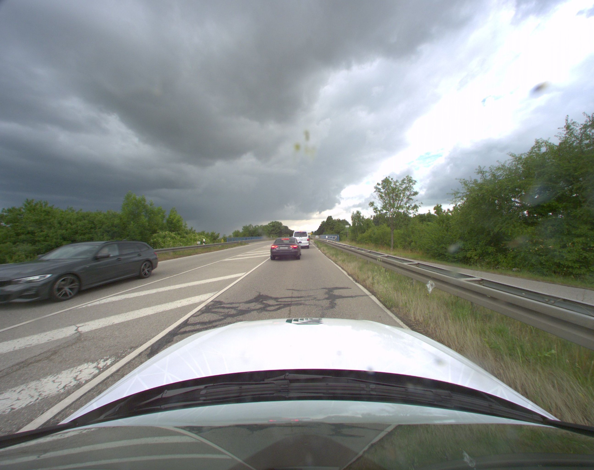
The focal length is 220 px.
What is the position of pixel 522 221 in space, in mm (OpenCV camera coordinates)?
(8688, -486, 8735)

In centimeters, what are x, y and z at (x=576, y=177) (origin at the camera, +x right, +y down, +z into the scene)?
(799, -160, 645)

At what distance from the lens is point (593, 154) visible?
6349 mm

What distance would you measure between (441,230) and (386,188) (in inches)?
310

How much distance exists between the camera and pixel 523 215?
326 inches

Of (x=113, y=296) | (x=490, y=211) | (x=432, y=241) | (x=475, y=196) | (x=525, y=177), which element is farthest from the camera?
(x=432, y=241)

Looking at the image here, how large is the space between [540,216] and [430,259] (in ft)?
14.5

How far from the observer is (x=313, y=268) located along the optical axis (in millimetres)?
9965

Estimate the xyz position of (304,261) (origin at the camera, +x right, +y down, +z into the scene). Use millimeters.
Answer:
(172, 1555, 12441)

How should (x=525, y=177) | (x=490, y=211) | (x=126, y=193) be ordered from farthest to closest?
1. (x=126, y=193)
2. (x=490, y=211)
3. (x=525, y=177)

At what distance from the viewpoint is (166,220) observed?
2594 centimetres

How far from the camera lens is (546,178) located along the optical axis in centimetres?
683

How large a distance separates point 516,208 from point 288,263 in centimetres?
979

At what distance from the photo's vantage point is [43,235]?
13692mm

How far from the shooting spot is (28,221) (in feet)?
45.6

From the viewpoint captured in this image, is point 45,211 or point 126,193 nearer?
point 45,211

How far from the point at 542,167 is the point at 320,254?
1213 cm

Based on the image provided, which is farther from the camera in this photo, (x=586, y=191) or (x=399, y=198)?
(x=399, y=198)

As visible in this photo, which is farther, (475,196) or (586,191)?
(475,196)

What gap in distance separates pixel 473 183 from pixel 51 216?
2408 cm

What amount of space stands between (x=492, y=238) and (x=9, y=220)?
94.1ft

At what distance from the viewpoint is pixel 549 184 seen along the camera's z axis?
272 inches

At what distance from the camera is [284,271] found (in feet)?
30.5
